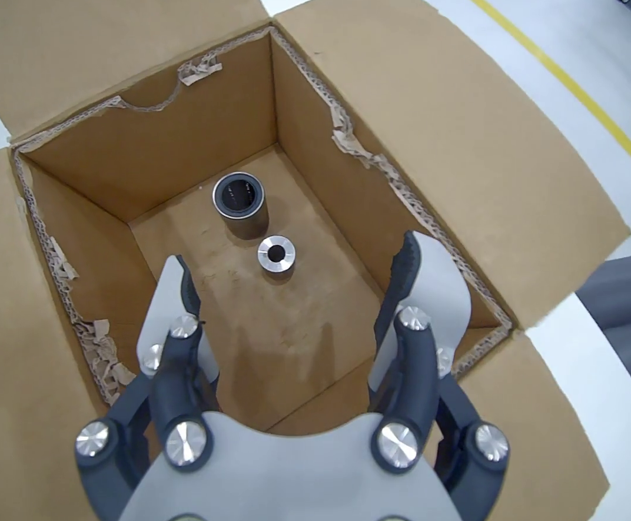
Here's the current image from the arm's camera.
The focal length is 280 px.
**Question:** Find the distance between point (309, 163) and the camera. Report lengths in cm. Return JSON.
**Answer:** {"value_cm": 31.5}

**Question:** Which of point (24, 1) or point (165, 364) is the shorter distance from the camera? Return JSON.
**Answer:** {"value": "point (165, 364)"}

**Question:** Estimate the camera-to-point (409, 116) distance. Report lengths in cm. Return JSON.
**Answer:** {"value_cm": 19.9}

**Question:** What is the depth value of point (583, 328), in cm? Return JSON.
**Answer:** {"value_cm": 34.3}

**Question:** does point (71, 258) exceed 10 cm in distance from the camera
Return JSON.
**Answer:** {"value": true}

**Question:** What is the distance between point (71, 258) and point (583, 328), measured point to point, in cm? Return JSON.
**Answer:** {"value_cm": 53.9}

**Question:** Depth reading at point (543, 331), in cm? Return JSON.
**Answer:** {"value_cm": 34.0}

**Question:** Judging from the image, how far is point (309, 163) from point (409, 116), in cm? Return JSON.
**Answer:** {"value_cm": 13.9}

